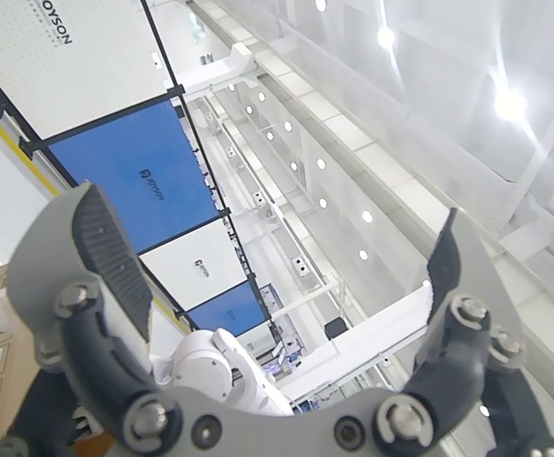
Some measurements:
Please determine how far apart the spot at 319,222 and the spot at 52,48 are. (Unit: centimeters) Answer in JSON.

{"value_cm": 638.4}

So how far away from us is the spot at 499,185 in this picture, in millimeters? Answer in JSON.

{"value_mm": 4889}

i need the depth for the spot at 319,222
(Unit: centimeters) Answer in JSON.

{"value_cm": 780.6}

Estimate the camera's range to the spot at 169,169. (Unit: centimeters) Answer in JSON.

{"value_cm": 301.1}

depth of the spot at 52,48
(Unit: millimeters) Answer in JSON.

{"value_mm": 1975}

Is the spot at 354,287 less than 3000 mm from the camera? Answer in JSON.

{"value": false}

